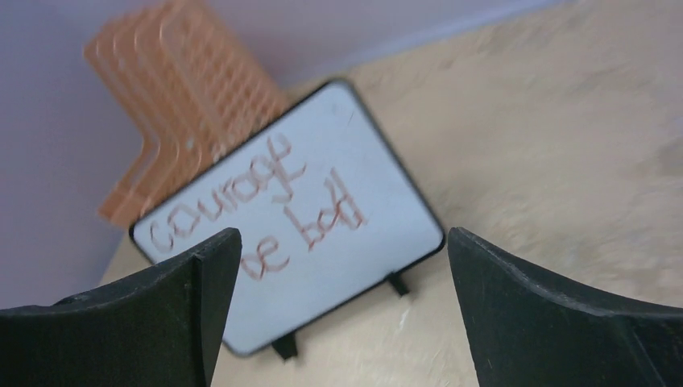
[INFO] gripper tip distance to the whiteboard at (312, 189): 214 mm.
